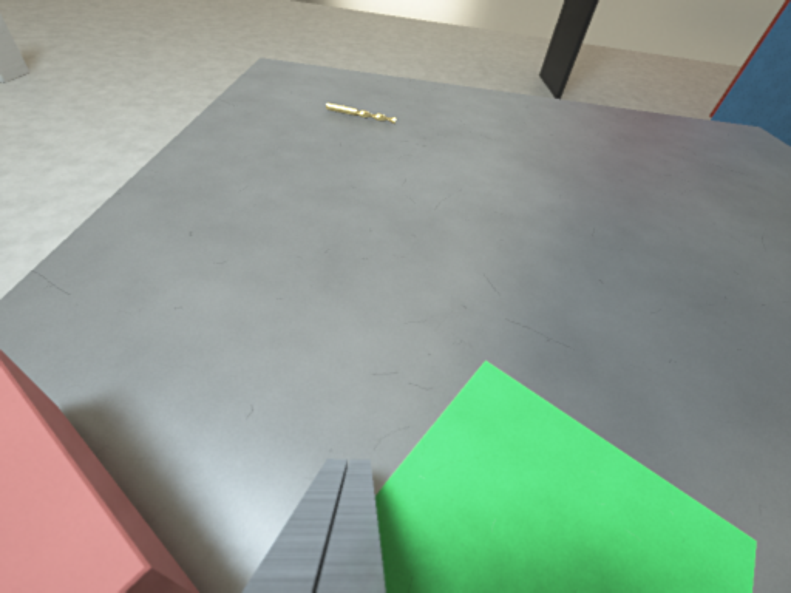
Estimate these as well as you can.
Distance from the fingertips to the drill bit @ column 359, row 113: 29 cm.
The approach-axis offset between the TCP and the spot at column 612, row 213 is 14 cm.
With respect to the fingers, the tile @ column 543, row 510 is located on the right.
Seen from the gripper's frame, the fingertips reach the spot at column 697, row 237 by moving 21 cm right, 8 cm up and 13 cm forward.
